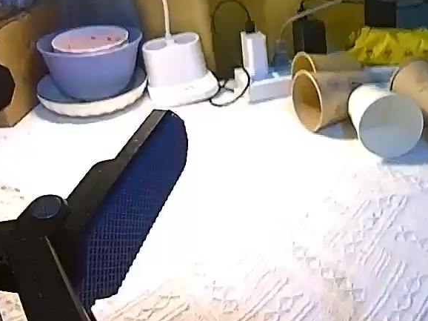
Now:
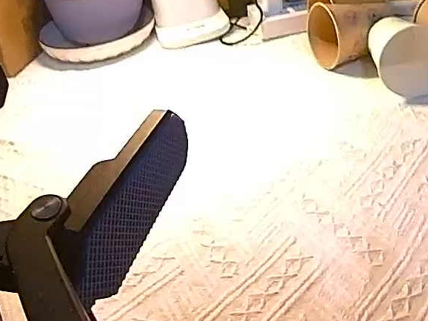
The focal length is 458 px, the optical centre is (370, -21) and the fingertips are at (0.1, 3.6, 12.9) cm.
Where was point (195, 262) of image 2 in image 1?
[198, 299]
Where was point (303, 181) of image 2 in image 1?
[292, 232]
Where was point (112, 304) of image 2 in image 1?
out of view
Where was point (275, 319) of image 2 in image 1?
out of view
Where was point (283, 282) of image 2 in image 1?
[279, 316]
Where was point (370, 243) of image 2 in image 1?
[353, 283]
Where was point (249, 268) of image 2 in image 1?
[247, 305]
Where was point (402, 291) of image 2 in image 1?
out of view
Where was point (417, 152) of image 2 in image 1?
[393, 206]
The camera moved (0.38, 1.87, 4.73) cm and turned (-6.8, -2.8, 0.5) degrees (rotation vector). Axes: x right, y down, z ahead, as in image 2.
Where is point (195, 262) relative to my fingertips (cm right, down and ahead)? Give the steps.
Match in image 1: (198, 299)
Lens distortion: too large to triangulate
Estimated depth: about 23.2 cm
Right of the camera: about -11.1 cm
Down from the camera: about 17.8 cm
From the fingertips = (right, down, depth) - fingertips = (-11.1, 17.8, 23.2) - (0.1, 3.6, 12.9) = (-11.2, 14.2, 10.3) cm
Between the fingers? no
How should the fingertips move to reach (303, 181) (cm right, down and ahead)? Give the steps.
Match in image 1: (292, 232)
Lens distortion: too large to triangulate
Estimated depth: about 32.5 cm
Right of the camera: about -5.2 cm
Down from the camera: about 15.6 cm
From the fingertips = (right, down, depth) - fingertips = (-5.2, 15.6, 32.5) - (0.1, 3.6, 12.9) = (-5.3, 12.0, 19.6) cm
Between the fingers? no
